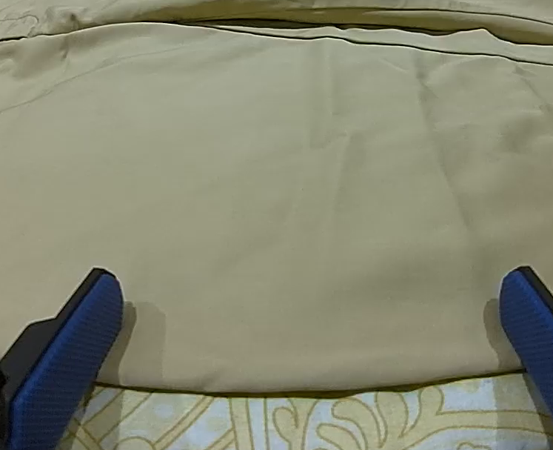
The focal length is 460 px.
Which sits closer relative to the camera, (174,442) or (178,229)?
(174,442)

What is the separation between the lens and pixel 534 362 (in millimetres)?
85

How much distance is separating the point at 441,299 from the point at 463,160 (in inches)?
2.37

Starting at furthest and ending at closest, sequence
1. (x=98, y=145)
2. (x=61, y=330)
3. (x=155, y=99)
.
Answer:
(x=155, y=99)
(x=98, y=145)
(x=61, y=330)

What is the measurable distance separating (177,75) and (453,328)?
168 millimetres

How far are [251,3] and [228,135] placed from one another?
115 mm

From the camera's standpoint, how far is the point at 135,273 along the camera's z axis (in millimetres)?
124

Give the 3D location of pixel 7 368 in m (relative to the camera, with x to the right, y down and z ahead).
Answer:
(-0.052, 0.029, 0.074)

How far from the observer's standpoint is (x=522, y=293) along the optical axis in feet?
0.305

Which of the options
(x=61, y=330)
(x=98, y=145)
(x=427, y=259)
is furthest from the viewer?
(x=98, y=145)

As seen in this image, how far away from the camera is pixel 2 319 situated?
0.111m

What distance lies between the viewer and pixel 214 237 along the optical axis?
13.4cm

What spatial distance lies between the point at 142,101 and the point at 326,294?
0.422 feet

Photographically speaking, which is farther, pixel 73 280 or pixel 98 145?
pixel 98 145

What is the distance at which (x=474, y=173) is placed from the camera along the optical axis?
0.141 meters

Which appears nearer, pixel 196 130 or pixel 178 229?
pixel 178 229

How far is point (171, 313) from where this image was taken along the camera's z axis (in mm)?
115

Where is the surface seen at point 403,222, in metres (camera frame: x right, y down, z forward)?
(0.037, 0.000, 0.129)

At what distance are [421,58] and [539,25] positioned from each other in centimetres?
10.0

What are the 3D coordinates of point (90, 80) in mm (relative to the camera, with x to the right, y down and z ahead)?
(-95, -69, 208)

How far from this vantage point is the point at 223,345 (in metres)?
0.107

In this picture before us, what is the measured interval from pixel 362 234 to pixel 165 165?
0.075 m

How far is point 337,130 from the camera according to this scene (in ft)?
0.557
